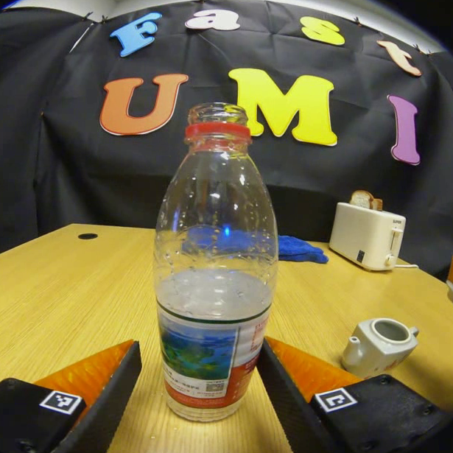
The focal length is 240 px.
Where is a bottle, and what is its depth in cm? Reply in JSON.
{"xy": [214, 233], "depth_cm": 9.0}
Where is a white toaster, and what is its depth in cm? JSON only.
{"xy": [368, 230], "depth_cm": 41.7}
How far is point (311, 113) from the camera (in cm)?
52.5
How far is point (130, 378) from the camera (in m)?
0.11
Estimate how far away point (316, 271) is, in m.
0.42
